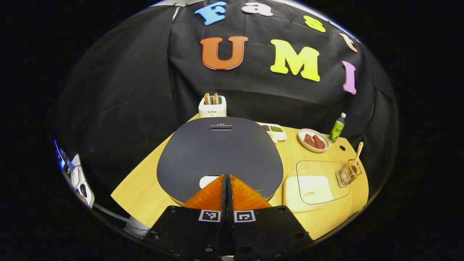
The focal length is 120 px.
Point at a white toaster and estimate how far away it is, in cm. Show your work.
Position in the image: (212, 105)
Edges: (198, 107), (226, 105)
Size in pixels = sqrt((226 - 198)^2 + (107 - 105)^2) = 28 px
True size: about 12.4 cm
Distance from the camera = focal length * true size / size in pixels = 120 * 12.4 / 28 = 53.1 cm
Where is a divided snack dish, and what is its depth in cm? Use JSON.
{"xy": [274, 131], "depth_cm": 57.5}
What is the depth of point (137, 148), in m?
0.62
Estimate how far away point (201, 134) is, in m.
0.23
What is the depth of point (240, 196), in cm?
9.2
